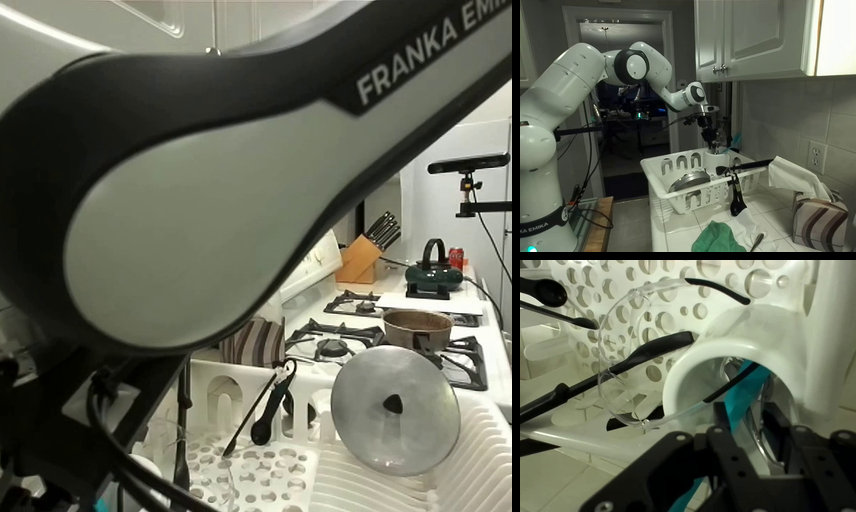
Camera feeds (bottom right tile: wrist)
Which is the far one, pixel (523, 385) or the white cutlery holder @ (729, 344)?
pixel (523, 385)
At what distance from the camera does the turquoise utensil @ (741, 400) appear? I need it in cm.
20.5 centimeters
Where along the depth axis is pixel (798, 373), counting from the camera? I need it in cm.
15.6 centimeters
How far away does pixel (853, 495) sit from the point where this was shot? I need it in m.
0.073 meters
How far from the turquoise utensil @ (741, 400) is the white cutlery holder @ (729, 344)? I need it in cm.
5.6 centimeters
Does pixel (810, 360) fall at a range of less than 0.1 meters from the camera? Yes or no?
no
